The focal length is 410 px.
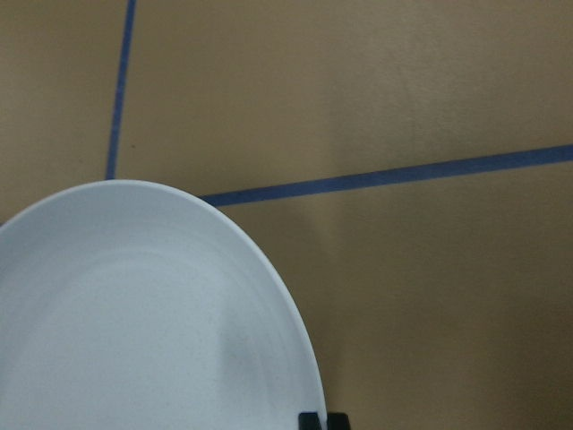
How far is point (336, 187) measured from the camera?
280mm

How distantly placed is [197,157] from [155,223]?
118mm

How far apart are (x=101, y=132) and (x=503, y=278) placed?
0.332m

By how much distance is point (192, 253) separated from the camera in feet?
0.716

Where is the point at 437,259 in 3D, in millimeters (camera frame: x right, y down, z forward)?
(89, 27, 246)

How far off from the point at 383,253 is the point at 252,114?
0.481 feet

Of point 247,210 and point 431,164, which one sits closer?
point 431,164

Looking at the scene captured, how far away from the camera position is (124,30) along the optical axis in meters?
0.392

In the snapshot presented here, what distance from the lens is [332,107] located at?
299mm

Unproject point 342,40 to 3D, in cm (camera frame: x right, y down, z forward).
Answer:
(4.1, -13.0, 31.2)

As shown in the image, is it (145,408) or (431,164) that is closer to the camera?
(145,408)

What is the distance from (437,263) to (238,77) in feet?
0.686

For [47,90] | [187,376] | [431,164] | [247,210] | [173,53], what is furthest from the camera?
[47,90]

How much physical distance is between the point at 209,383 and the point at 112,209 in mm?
102

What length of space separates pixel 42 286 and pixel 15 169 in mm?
216

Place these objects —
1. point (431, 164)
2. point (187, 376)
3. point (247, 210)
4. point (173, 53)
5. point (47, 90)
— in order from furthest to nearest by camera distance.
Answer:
point (47, 90) → point (173, 53) → point (247, 210) → point (431, 164) → point (187, 376)

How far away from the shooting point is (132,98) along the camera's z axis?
364mm

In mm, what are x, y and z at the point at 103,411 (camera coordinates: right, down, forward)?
(-94, 101, 210)

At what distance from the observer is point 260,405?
0.645 ft

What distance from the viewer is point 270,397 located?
0.194 m

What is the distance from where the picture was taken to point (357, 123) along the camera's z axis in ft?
0.947

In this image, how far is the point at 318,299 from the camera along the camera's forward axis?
260 millimetres

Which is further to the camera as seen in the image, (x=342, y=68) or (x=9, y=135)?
(x=9, y=135)
